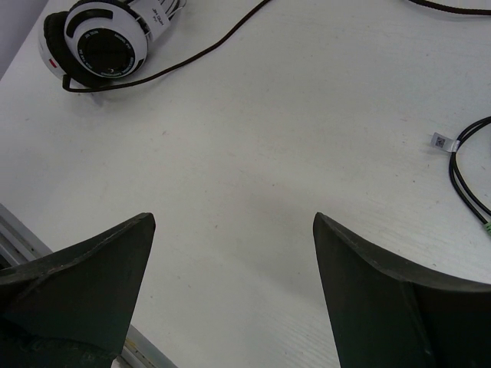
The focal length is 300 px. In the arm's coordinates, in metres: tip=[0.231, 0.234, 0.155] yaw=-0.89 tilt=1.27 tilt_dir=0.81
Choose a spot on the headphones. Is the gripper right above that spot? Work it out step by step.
Headphones: at (94, 44)
Going straight down, the gripper lands at: (299, 257)
Error right in the picture ≈ -0.217 m
Error up in the picture ≈ 0.253 m
Picture right, in the arm's axes = (cos(yaw), sin(yaw)) = (cos(-0.89), sin(-0.89)) = (0.629, -0.777)
Picture up, in the arm's axes = (-sin(yaw), cos(yaw)) = (0.777, 0.629)
Move = error right · picture right + error up · picture up = -0.217 · (0.629, -0.777) + 0.253 · (0.777, 0.629) = (0.060, 0.328) m
Goal = tip + move = (0.231, 0.234) + (0.060, 0.328) = (0.291, 0.562) m
Distance to move = √(0.060² + 0.328²) = 0.333 m
Lined up (within 0.02 m)? 0.333 ≥ 0.02, so no
